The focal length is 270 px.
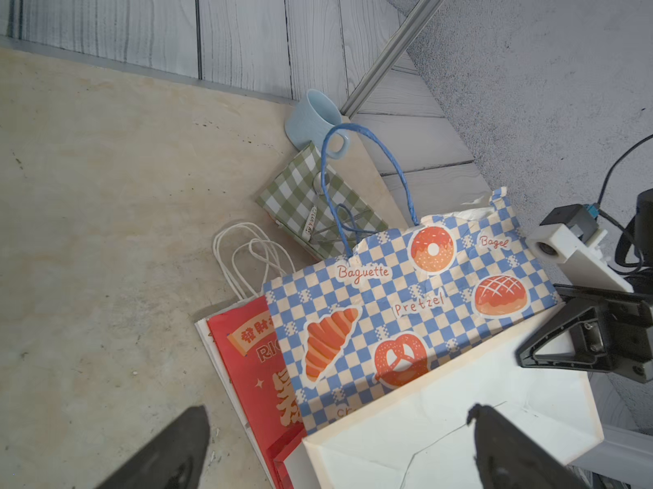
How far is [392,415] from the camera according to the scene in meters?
0.225

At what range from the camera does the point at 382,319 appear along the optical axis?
0.256 meters

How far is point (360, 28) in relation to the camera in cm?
62.1

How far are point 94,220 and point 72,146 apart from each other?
9.1cm

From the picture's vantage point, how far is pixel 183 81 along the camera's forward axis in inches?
18.76

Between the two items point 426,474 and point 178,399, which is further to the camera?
point 178,399

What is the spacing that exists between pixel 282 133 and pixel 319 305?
0.425 metres

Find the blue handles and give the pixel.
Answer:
(323, 174)

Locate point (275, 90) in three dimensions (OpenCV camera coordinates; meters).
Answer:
(-0.112, -0.320, 0.629)

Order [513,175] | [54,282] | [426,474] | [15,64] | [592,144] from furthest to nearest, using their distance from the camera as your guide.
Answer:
1. [513,175]
2. [592,144]
3. [15,64]
4. [54,282]
5. [426,474]

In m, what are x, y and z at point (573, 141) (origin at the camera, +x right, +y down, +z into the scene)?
(0.488, -0.190, 0.539)

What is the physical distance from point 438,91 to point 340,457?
74.3cm

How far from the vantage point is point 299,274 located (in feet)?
0.899

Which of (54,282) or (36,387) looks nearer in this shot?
(36,387)

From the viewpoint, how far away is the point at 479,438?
8.3cm

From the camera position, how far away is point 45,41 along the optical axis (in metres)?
0.354

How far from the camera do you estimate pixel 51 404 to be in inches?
9.03

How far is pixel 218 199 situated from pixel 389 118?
1.806 ft
